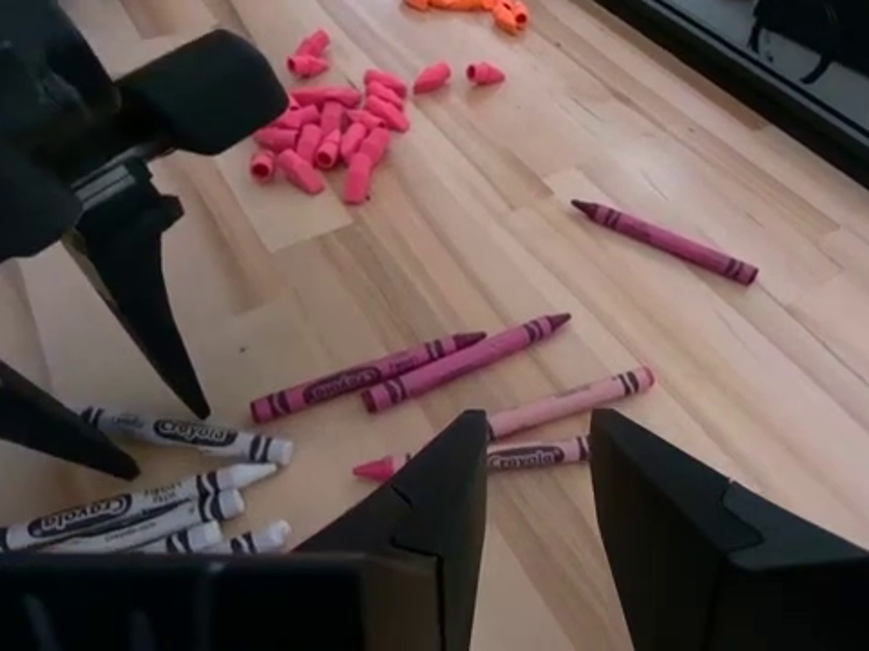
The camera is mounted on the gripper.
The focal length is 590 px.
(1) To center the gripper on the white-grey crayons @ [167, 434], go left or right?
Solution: left
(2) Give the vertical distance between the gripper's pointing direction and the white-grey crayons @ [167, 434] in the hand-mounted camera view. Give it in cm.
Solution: down: 4.9 cm
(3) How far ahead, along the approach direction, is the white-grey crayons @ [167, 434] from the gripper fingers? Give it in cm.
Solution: 7.9 cm
